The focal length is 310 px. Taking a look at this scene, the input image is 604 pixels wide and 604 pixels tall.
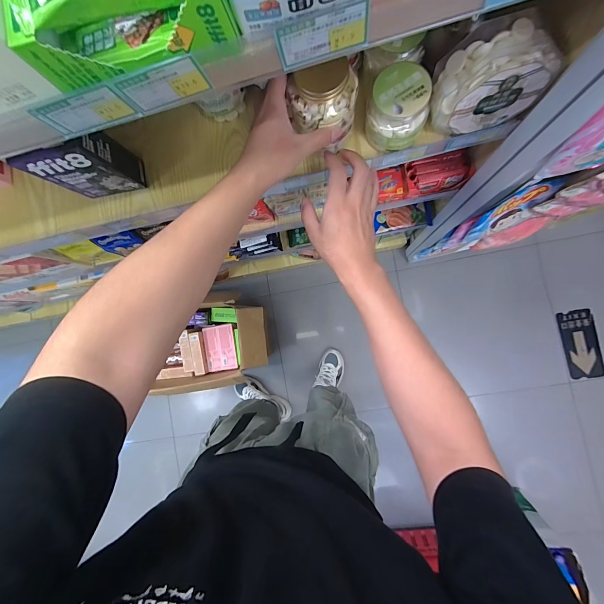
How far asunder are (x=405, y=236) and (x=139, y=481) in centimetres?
165.2

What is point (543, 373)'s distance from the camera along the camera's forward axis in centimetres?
144.2

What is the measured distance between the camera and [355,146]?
1.590ft

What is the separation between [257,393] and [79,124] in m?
1.256

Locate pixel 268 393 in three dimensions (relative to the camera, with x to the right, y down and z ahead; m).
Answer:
(-0.155, 0.428, 1.468)

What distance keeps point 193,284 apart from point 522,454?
196.6 cm

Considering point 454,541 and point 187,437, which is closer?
point 454,541

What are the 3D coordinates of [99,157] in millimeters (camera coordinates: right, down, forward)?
(-279, -200, 428)

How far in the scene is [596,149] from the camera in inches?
12.96

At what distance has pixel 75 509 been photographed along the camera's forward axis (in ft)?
0.618

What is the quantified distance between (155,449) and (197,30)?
1723 mm

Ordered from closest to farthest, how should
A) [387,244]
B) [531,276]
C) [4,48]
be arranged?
[4,48] → [387,244] → [531,276]

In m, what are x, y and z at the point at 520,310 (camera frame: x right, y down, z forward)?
(1.093, 0.040, 1.539)

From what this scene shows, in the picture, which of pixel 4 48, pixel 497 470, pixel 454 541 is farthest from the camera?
pixel 497 470

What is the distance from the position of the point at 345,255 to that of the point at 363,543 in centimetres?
30.8

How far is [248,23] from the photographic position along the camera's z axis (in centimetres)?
22.8

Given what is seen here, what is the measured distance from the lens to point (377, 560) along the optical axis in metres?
0.277

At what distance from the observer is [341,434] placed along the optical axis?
0.638 metres

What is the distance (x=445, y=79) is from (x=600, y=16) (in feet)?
0.480

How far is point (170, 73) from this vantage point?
0.247m

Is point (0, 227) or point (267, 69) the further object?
point (0, 227)

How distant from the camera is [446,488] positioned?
308 mm

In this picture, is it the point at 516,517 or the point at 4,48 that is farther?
the point at 516,517
